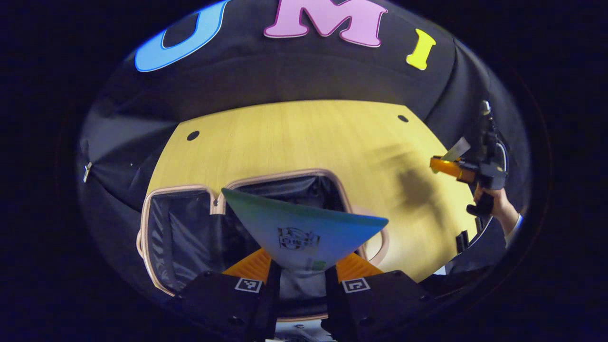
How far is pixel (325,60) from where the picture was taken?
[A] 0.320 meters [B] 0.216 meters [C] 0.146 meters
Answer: [A] 0.320 meters
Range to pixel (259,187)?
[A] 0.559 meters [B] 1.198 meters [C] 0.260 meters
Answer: [C] 0.260 meters
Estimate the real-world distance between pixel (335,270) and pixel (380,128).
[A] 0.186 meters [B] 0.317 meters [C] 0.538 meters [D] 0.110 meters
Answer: [C] 0.538 meters
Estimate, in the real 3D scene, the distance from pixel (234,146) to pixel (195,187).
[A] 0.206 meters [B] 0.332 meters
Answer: [A] 0.206 meters
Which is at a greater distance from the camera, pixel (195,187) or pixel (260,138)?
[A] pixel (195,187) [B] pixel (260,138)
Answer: [B] pixel (260,138)
